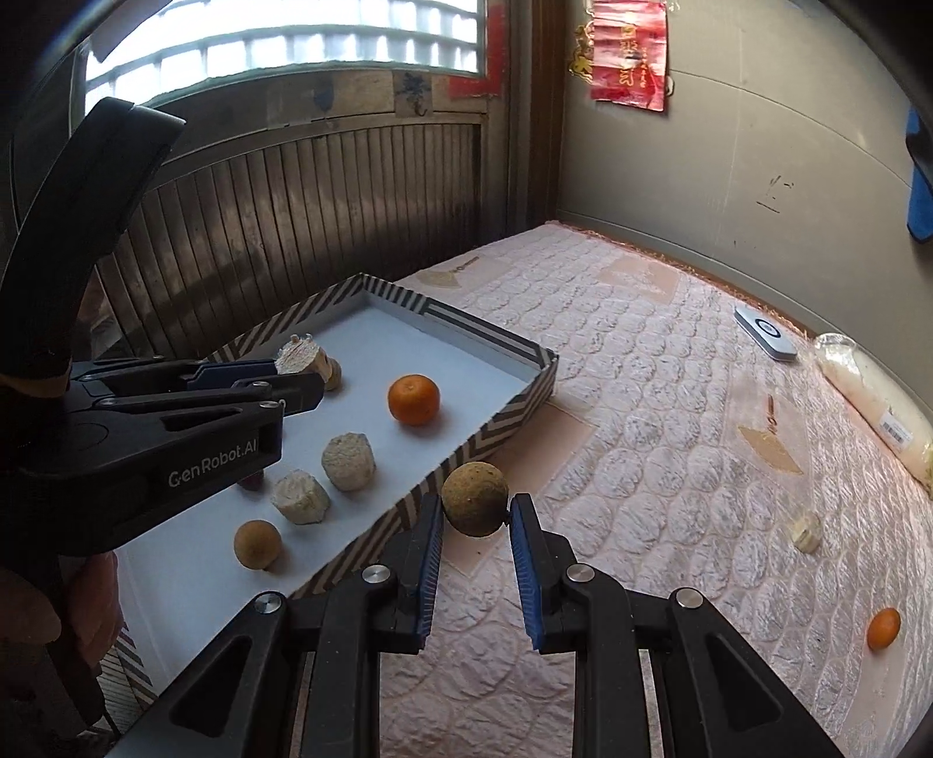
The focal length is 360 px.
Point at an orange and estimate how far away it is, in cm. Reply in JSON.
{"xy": [413, 396], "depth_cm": 22.1}
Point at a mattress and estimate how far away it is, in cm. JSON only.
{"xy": [652, 459], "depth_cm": 22.1}
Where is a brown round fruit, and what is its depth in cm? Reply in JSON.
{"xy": [257, 540], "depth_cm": 15.4}
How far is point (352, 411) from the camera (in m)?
0.25
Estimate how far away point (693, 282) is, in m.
0.43
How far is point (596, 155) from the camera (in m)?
0.59
